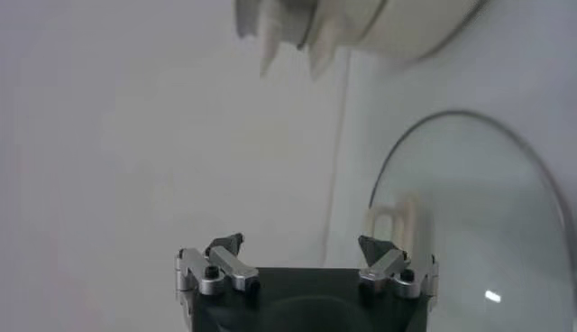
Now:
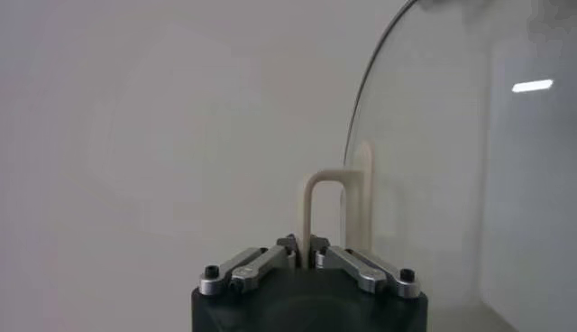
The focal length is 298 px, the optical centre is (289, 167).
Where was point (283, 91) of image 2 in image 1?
[155, 80]
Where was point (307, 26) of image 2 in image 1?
[184, 24]
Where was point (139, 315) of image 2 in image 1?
out of view
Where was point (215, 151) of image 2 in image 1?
[79, 129]
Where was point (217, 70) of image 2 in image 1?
[91, 50]
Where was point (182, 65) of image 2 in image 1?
[53, 39]
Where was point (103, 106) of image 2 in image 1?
out of view
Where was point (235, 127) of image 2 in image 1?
[104, 108]
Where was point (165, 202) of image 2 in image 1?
[17, 176]
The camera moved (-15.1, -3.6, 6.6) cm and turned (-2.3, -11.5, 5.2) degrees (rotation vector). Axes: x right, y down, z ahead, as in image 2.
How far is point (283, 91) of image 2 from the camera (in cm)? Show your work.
In image 1: (155, 80)
Lens distortion: small
Without the rotation = (155, 80) rotated by (2.3, 11.5, -5.2) degrees = (213, 82)
Shift in x = 213 - 283 = -70 px
Pixels from centre = 213 - 289 = -76 px
Depth = (focal length * move right - pixels from centre * move ahead) / shift = (298 * (-15.1) - (-76) * 6.6) / (-70) = (-4499.8 - (-501.6)) / (-70) = -3998.2 / (-70) = 57.1 cm
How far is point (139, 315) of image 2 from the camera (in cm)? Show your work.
In image 1: out of view, so can't triangulate
Estimated depth ≈ 63.4 cm
